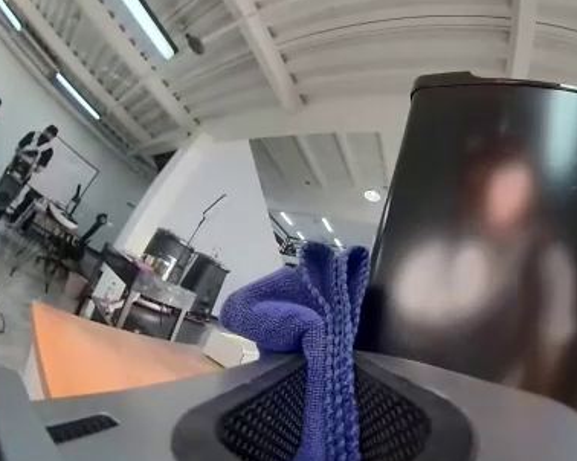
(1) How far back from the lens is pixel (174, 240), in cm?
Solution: 304.1 cm.
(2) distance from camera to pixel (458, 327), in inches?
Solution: About 3.8 in from the camera.
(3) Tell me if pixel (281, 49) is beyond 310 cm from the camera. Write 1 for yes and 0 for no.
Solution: 0
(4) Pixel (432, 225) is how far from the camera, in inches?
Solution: Roughly 4.7 in.
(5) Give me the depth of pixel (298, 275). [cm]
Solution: The camera is 11.2 cm from pixel (298, 275).
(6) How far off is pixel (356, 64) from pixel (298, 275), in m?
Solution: They're about 2.155 m apart.
